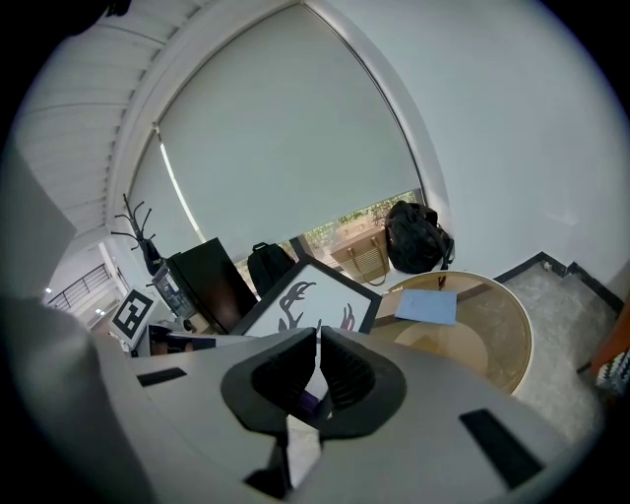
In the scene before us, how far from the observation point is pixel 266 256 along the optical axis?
104.0 centimetres

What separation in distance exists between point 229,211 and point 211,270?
52.0cm

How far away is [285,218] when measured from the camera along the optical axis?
1.023m

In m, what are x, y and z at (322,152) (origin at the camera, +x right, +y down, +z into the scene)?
(0.036, -0.618, 0.816)

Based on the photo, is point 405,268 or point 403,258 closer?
point 403,258

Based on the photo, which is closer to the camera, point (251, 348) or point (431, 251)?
point (251, 348)

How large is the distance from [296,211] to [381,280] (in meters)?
0.712

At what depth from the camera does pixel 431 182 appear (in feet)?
2.204

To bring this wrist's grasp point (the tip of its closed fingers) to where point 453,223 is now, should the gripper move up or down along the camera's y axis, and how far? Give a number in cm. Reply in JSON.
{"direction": "up", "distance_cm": 20.0}

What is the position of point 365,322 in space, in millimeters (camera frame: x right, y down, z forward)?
(74, 106, 206)

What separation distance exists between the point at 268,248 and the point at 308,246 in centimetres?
34.0

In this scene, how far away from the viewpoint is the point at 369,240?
0.828 metres

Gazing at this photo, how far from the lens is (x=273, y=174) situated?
921mm

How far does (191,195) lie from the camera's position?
1101 mm

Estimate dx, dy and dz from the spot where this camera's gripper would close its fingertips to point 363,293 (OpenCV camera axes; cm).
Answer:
(8.5, 1.6, 12.8)

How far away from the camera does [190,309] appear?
0.685 m

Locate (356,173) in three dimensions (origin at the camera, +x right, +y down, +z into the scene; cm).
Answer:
(24.6, -47.9, 83.0)

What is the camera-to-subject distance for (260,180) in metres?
0.952

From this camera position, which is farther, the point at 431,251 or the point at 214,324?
the point at 214,324

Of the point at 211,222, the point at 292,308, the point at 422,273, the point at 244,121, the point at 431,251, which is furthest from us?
the point at 211,222

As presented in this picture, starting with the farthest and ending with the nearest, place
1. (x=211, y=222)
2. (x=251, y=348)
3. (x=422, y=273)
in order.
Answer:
(x=211, y=222)
(x=422, y=273)
(x=251, y=348)

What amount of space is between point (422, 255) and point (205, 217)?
165.5cm

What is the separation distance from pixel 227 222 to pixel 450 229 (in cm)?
155.9

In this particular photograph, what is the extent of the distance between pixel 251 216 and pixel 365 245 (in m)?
0.850

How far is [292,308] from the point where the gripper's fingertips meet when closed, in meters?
0.106

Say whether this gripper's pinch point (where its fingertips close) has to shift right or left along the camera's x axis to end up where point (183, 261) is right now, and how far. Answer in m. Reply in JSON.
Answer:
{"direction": "left", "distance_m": 0.735}

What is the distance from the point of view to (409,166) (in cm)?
75.0
